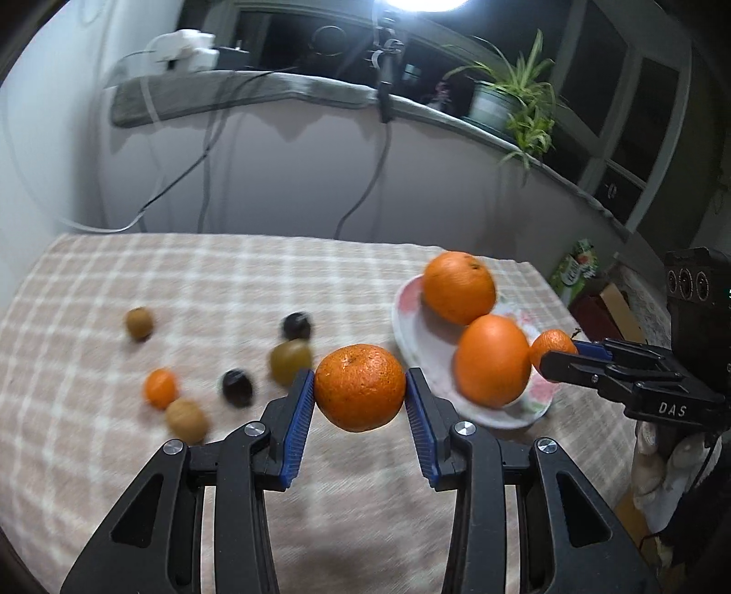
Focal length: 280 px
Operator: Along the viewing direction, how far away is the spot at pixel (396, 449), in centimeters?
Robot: Looks like 17.4 centimeters.
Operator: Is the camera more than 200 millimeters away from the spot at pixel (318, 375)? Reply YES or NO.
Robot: NO.
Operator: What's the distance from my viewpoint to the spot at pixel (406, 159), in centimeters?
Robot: Estimated at 43.6 centimeters.
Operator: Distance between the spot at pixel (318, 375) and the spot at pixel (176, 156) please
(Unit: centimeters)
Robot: Around 44.0 centimeters, point to point.
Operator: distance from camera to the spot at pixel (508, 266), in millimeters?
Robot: Depth: 442 millimeters.
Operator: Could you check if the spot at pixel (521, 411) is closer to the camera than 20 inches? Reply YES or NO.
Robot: YES.
